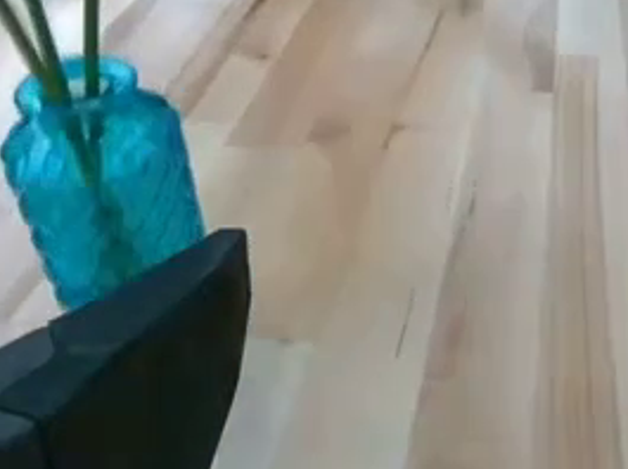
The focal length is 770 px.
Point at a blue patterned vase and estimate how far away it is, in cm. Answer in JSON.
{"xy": [110, 226], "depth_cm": 23.8}
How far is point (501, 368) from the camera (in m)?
0.30
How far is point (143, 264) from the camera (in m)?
0.25
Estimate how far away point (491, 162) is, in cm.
40.9
